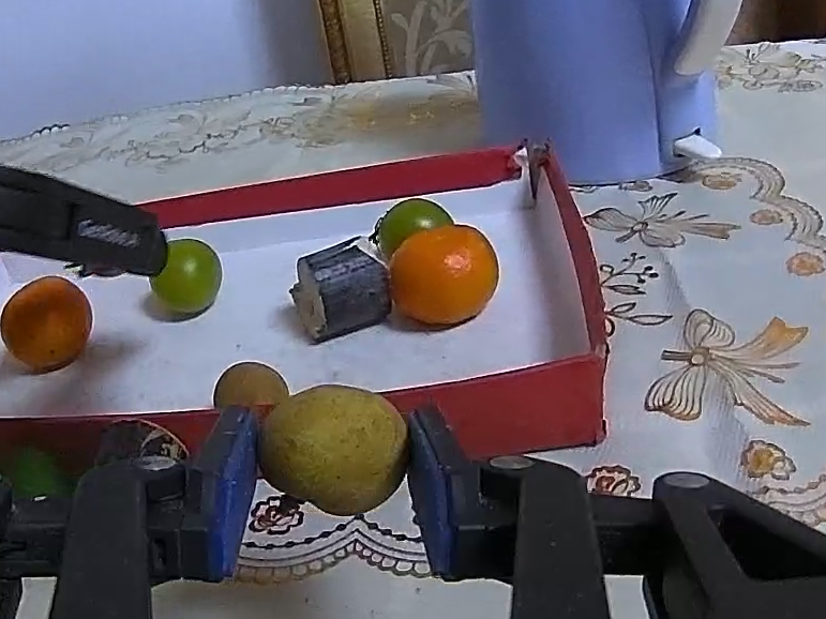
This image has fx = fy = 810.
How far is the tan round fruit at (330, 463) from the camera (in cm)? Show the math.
True size ≈ 2.2 cm
Edge pixels: (323, 511), (343, 386)
Size in pixels = sqrt((343 - 323)^2 + (511 - 386)^2) = 127 px
Depth = focal length * true size / size in pixels = 810 * 2.2 / 127 = 14.0 cm
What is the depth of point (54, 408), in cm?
32.2
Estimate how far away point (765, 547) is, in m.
0.072
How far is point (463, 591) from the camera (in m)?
0.202
